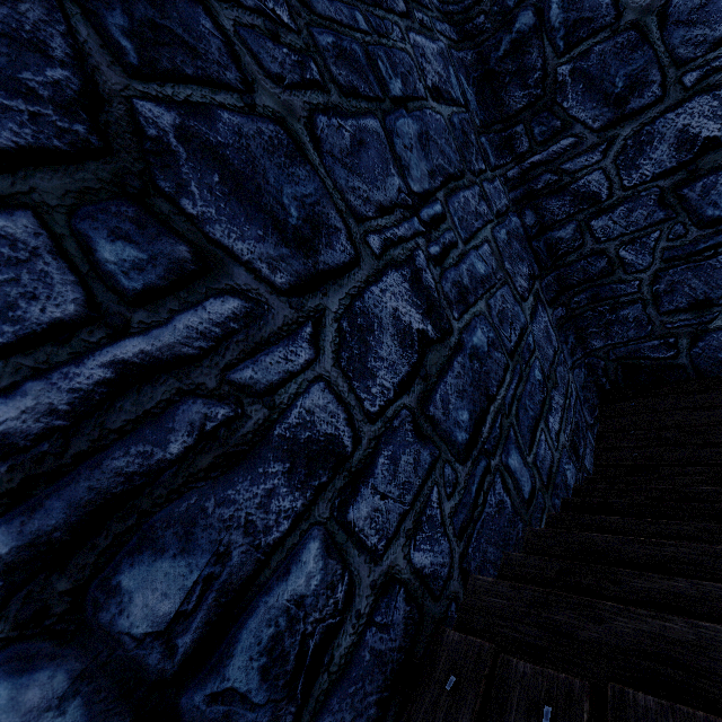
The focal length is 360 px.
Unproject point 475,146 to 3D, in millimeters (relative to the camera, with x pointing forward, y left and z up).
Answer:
(3465, -1099, 2063)

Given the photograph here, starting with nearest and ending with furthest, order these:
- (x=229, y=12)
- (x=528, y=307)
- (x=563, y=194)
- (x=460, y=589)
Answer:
(x=229, y=12)
(x=460, y=589)
(x=528, y=307)
(x=563, y=194)

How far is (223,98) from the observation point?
1.37m

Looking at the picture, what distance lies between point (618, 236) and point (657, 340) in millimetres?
1348

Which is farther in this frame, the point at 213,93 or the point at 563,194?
the point at 563,194

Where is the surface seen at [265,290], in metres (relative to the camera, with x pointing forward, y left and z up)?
(1.34, 0.35, 0.26)

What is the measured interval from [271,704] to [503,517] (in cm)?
176

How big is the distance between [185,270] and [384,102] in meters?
1.93

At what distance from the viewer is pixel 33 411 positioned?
809 mm

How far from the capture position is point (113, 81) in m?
1.08

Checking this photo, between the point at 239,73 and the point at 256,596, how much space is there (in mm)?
1912

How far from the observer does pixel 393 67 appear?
2.50m

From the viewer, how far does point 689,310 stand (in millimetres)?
4012

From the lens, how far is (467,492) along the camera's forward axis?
82.3 inches

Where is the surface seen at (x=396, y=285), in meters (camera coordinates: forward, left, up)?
(1.98, -0.20, 0.41)

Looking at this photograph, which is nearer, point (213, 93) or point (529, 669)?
point (529, 669)

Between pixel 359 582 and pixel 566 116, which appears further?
pixel 566 116

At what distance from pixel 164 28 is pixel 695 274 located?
16.3 feet

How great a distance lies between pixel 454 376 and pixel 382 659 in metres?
1.45

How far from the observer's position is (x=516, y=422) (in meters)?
2.83

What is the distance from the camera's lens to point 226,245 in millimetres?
1253

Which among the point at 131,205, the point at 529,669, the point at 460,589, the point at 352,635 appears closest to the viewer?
the point at 131,205

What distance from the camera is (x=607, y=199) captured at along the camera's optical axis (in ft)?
12.9
